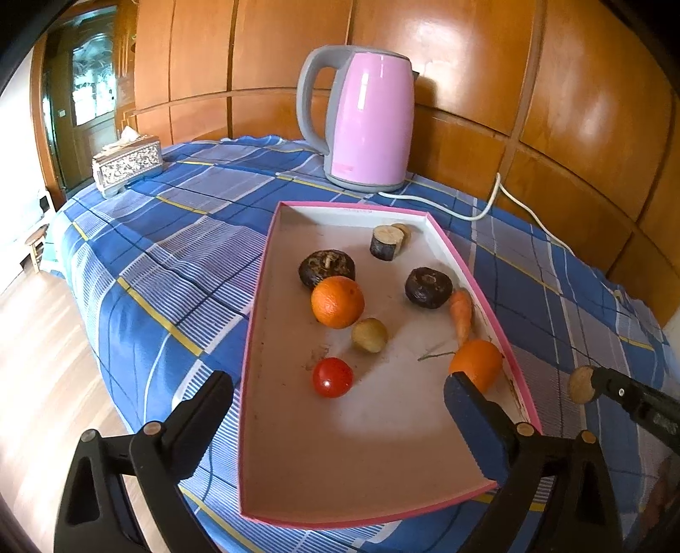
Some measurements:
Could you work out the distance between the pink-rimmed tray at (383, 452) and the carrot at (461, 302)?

about 140 mm

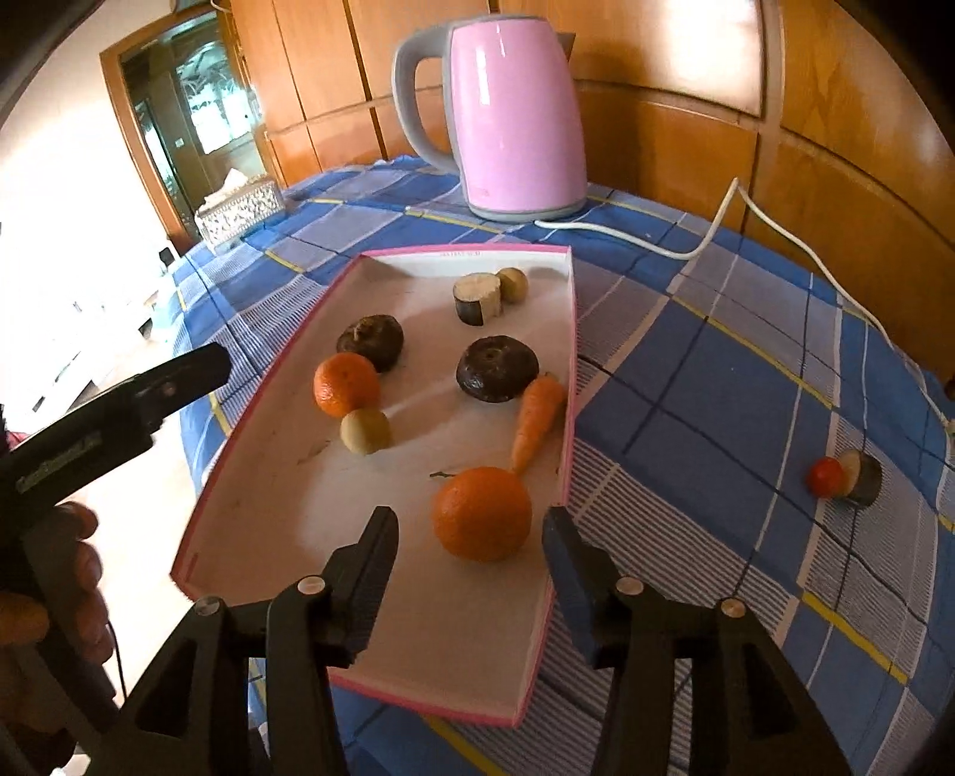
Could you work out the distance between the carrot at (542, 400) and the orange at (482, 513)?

about 72 mm

